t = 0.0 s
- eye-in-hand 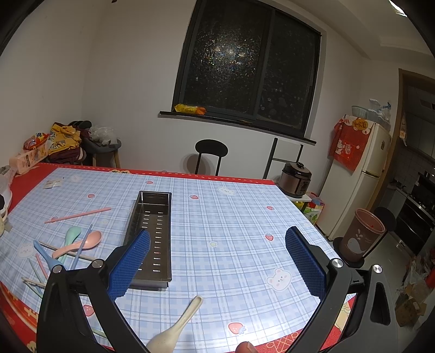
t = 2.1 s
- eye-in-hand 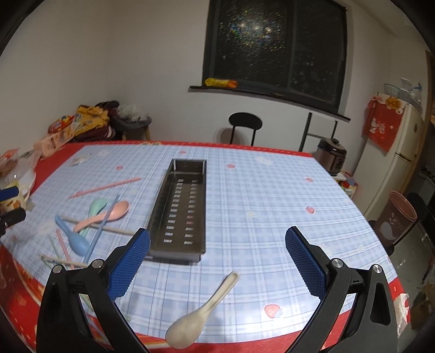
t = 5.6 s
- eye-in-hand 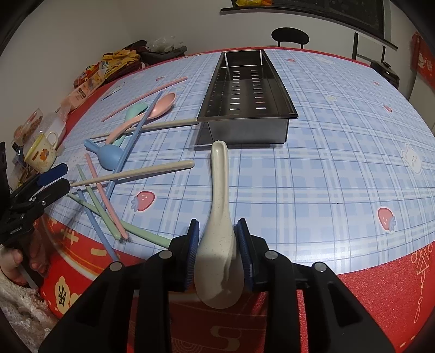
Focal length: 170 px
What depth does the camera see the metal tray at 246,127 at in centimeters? 16 centimeters
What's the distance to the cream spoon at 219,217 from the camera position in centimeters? 12 centimeters
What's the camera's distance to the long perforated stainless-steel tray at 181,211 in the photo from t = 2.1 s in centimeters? 34 centimeters
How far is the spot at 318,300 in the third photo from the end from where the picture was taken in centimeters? 24 centimeters
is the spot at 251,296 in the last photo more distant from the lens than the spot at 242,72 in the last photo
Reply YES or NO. NO
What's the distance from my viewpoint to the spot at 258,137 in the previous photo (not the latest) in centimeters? 139 centimeters
